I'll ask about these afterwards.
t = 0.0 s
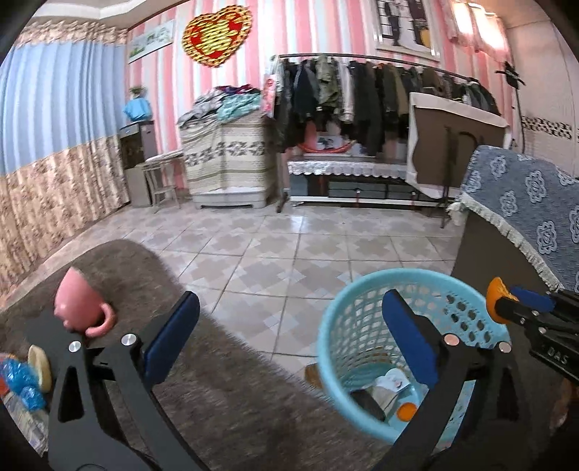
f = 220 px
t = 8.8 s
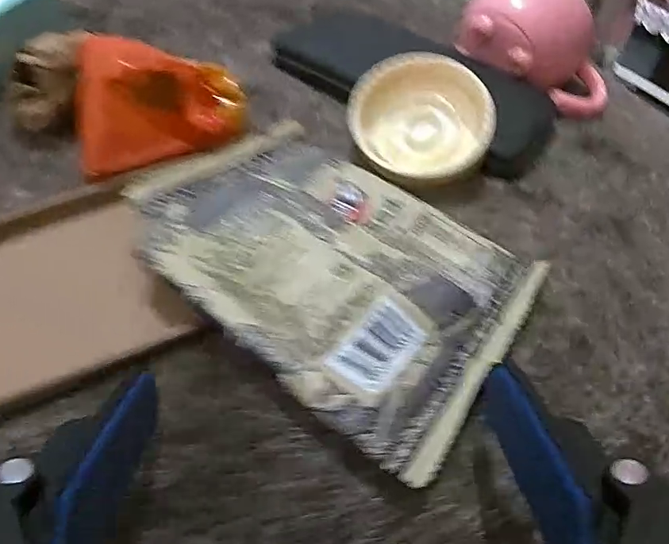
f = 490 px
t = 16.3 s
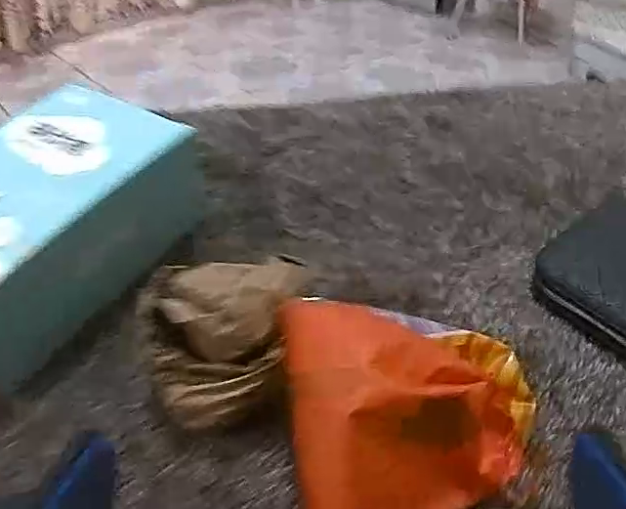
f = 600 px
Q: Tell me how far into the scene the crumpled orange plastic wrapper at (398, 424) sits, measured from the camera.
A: 0.14 m from the camera.
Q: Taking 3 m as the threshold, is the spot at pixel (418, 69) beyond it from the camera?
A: no
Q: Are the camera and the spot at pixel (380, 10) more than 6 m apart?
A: no
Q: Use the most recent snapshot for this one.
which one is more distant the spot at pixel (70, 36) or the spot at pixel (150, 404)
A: Farther: the spot at pixel (70, 36)
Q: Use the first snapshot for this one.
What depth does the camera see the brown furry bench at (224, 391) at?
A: It's about 0.15 m away.
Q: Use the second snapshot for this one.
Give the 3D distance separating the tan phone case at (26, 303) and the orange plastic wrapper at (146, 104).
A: Just about 0.09 m.
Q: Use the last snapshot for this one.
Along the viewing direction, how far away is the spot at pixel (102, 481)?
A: The camera is 0.10 m from the spot at pixel (102, 481).
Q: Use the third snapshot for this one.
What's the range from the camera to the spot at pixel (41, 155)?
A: Looks like 0.19 m.
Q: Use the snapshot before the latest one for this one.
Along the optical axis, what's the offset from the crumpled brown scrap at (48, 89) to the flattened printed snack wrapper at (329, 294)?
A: Just about -0.04 m.
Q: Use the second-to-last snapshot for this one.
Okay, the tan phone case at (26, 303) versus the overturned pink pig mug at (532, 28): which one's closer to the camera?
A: It's the tan phone case.
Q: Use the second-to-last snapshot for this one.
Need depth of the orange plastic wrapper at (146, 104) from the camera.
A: Estimated at 0.17 m.
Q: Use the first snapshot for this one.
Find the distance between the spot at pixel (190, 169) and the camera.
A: About 1.86 m.
